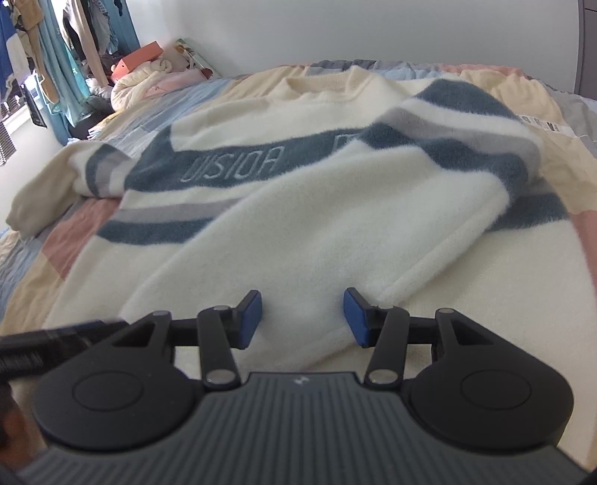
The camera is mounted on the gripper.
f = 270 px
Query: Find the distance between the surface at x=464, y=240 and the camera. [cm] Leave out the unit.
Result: 15.4
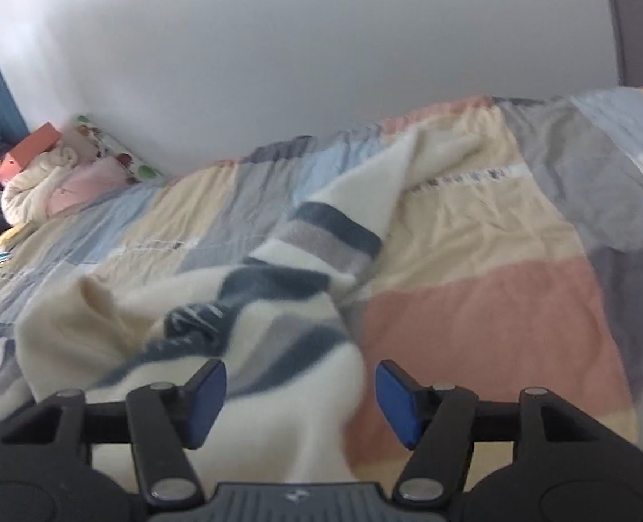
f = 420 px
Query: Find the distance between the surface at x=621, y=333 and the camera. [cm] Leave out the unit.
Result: 28.9
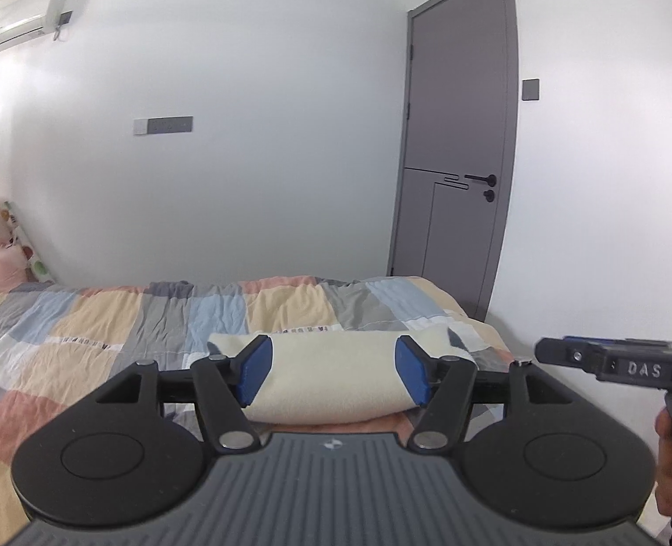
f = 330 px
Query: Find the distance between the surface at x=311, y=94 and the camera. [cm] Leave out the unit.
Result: 171.5
